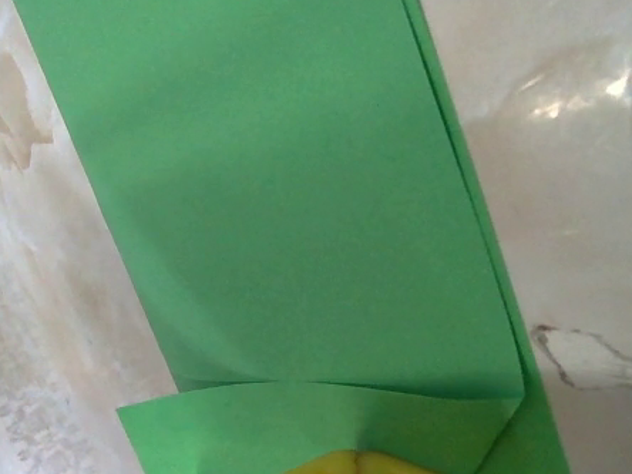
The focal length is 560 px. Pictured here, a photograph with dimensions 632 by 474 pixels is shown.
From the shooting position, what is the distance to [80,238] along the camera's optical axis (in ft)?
0.51

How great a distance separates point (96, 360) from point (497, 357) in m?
0.15

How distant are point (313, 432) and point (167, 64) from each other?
2.65 inches

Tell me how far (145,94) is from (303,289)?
4.7cm

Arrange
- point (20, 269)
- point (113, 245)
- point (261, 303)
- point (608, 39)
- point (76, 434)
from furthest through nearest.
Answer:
1. point (76, 434)
2. point (20, 269)
3. point (113, 245)
4. point (261, 303)
5. point (608, 39)

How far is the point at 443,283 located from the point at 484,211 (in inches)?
0.44

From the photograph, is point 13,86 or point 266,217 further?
point 13,86

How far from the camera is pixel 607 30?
0.04 m

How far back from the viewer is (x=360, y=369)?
3.27 inches

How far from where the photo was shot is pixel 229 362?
0.375ft

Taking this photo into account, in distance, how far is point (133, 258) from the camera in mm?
133

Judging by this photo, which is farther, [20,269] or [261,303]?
[20,269]

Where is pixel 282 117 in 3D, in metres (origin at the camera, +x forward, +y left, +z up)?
(0.079, 0.004, 0.016)

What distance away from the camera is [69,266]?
0.17 meters

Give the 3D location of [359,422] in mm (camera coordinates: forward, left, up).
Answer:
(87, -7, -29)

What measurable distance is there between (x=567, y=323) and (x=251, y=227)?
0.05 m

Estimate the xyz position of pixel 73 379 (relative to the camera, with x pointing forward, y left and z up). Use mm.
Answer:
(217, 93, -55)

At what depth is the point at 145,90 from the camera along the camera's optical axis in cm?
10.3

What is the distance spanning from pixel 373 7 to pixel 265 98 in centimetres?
2.3

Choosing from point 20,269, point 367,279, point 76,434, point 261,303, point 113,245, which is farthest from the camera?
point 76,434

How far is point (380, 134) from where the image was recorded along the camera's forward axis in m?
0.07

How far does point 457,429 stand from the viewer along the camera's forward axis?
0.236 feet

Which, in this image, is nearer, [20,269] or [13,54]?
[13,54]
